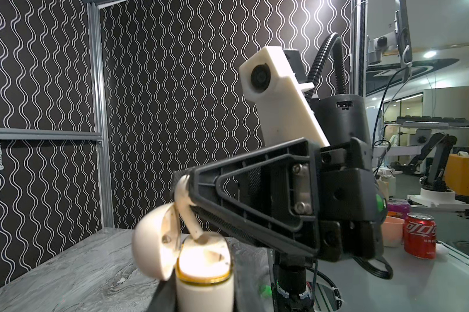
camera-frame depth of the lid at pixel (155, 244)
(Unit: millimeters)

75

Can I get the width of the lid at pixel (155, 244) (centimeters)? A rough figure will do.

2

